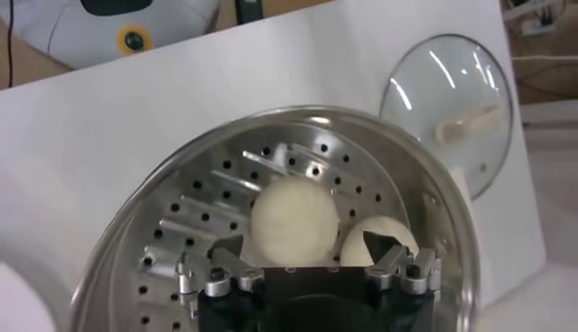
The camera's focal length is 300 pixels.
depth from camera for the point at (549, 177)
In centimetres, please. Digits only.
93
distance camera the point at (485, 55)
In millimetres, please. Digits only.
517
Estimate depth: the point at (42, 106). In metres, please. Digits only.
0.32
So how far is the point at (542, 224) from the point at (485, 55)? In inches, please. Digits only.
20
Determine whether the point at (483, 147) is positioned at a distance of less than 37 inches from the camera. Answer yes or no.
Yes
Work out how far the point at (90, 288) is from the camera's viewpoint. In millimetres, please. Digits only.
176
